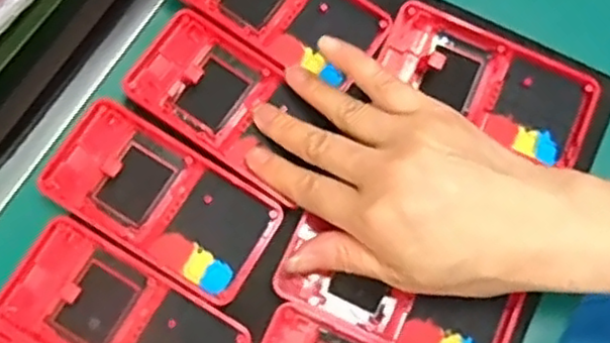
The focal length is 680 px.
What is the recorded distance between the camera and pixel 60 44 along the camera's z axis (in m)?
0.413

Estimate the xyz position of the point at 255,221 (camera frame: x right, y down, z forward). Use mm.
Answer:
(-27, 27, 371)

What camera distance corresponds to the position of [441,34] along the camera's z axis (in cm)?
40.3

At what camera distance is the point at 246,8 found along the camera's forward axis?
409 mm

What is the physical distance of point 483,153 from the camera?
0.324 m

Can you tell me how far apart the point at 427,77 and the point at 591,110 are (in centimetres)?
9.4

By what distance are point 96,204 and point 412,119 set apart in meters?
0.176

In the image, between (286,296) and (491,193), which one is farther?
(286,296)

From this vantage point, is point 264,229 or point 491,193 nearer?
point 491,193

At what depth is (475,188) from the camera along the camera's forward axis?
1.045ft

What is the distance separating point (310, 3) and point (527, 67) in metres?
0.131

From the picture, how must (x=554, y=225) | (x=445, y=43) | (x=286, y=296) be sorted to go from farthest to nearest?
(x=445, y=43)
(x=286, y=296)
(x=554, y=225)

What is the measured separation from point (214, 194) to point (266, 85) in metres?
0.070

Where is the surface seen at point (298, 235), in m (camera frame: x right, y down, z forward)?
(-0.004, 0.034, 0.368)

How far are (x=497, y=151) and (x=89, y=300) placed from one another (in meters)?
0.226

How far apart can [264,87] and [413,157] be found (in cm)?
10.9

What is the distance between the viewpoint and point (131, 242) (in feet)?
1.186

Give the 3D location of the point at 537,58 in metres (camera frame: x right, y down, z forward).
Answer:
(0.134, -0.066, 0.396)

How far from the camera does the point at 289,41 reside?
39.4 cm

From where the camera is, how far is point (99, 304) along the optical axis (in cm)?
36.9

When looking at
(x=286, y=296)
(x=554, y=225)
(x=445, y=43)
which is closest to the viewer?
(x=554, y=225)

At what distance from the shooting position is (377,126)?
1.123 ft

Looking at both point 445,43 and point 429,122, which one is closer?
point 429,122
